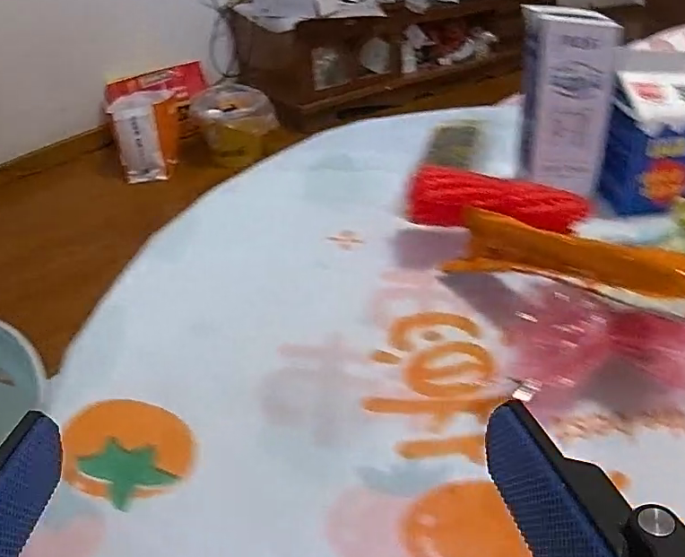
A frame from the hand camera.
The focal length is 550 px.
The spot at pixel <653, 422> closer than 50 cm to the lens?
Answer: yep
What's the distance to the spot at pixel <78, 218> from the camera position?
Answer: 153 cm
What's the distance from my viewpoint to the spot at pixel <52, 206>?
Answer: 159 cm
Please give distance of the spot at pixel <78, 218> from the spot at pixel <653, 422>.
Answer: 163 cm
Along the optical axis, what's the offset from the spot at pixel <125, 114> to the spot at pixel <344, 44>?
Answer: 24 cm
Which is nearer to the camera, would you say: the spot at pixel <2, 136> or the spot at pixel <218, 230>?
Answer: the spot at pixel <218, 230>
